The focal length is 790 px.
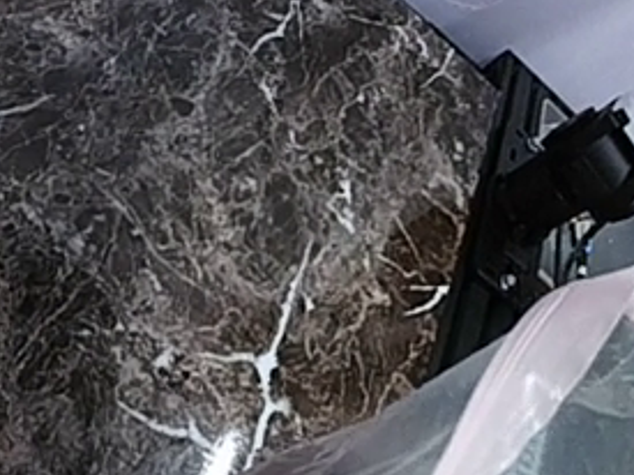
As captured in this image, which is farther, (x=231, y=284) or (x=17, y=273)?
(x=231, y=284)

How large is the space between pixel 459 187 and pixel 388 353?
7.43 inches

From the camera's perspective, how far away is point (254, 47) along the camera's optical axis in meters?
0.58

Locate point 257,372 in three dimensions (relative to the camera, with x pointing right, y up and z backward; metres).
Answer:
(-0.035, -0.080, -0.464)

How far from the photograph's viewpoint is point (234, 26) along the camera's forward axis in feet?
1.89

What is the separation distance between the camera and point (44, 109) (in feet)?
1.47

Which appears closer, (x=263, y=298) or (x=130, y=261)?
(x=130, y=261)

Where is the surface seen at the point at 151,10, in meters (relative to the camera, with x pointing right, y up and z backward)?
(-0.117, 0.160, -0.535)

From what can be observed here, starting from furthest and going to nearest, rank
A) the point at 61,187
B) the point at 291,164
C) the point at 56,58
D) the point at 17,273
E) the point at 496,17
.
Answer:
the point at 496,17
the point at 291,164
the point at 56,58
the point at 61,187
the point at 17,273

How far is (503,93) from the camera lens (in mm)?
773

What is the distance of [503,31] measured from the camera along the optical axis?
0.81 metres

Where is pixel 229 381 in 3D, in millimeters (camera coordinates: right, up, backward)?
(-50, -83, -450)

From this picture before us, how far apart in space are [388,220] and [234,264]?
149mm

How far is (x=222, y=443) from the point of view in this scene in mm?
430

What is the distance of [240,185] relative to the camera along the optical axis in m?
0.52

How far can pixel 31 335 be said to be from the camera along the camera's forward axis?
389mm

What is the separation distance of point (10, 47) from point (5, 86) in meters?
0.03

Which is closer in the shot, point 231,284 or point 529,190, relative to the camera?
point 231,284

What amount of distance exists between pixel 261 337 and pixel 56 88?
0.20m

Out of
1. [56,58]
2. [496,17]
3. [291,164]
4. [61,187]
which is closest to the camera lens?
[61,187]

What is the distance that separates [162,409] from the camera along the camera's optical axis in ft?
1.37

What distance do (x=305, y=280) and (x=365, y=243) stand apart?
0.219 ft

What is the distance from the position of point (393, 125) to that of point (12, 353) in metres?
0.37
